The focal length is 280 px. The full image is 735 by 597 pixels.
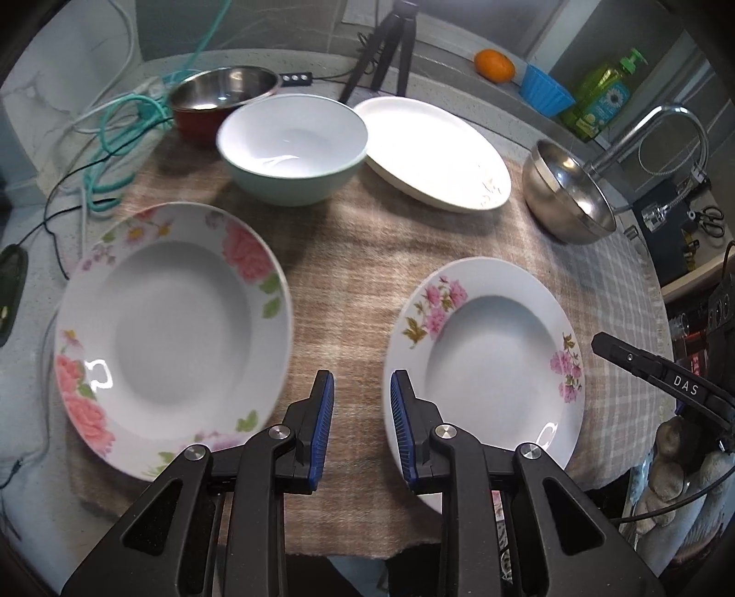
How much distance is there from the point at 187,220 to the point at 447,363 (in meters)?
0.207

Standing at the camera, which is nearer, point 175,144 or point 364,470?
point 364,470

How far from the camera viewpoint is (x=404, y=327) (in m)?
0.171

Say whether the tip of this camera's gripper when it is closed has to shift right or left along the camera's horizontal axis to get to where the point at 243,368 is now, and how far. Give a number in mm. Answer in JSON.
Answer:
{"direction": "left", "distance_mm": 69}

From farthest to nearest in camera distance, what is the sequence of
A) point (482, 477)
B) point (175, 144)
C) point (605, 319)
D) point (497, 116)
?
point (497, 116) → point (605, 319) → point (175, 144) → point (482, 477)

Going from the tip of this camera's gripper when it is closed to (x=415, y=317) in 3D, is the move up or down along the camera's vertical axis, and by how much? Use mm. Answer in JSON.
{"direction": "up", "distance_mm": 26}

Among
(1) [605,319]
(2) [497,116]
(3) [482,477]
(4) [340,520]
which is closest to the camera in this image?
(3) [482,477]

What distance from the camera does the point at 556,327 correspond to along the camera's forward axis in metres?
0.212

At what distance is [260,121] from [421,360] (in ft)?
0.708

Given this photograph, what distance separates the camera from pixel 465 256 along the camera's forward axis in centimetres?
23.3

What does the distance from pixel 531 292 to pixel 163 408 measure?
11.63 inches

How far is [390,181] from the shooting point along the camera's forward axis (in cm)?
21.9

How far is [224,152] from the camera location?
147 millimetres

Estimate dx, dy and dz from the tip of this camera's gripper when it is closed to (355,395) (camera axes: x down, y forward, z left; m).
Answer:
(0.024, 0.046, 0.004)

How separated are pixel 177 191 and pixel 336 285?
0.164 m

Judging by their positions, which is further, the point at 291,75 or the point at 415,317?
the point at 291,75

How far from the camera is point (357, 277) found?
207mm

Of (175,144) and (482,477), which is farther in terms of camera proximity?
(175,144)

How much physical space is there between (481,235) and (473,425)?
17.2cm

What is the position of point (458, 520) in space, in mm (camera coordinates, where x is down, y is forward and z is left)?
(46, 45, -21)

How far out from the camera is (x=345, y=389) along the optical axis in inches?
6.92

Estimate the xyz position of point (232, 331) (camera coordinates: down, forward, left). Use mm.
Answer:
(17, 163, 81)

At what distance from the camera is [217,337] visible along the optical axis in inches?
6.46

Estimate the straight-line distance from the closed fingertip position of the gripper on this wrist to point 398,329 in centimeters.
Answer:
4.8

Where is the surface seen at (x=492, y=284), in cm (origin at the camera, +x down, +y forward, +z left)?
(-1.6, 20.6, -10.2)

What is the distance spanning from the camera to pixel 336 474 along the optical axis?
0.158 m

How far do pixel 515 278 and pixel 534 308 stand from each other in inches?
1.28
